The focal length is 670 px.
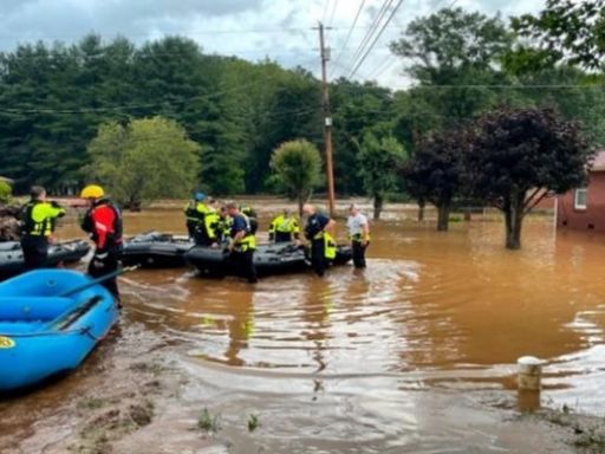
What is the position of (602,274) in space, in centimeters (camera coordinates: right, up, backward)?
(646, -103, -1444)

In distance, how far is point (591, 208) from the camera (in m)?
26.4

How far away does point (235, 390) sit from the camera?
621 cm

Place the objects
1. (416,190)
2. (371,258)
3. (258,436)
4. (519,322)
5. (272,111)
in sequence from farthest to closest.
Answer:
(272,111), (416,190), (371,258), (519,322), (258,436)

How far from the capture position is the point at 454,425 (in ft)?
17.1

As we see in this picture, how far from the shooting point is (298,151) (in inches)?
1406

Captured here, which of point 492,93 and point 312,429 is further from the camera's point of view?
point 492,93

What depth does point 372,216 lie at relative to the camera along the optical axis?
3728 centimetres

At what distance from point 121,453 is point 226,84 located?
205 feet

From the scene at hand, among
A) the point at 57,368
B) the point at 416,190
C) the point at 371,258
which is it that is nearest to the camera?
the point at 57,368

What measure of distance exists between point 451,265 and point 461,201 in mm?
18333

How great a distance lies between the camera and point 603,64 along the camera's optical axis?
16.6 feet

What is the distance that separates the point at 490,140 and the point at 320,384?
47.2ft

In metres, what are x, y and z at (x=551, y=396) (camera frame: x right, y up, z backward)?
(2.26, -1.54, -6.08)

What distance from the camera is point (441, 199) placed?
88.2 ft

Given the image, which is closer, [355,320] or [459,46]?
[355,320]

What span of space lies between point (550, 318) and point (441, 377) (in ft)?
12.5

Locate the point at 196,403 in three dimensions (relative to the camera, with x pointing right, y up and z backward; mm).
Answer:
(-915, -1529, -5797)

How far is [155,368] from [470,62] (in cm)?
4597

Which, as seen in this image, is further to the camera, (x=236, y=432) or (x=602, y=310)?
(x=602, y=310)

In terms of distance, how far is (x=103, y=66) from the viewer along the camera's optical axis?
6412 centimetres

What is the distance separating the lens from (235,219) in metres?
12.2

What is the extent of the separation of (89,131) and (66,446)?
57.4m
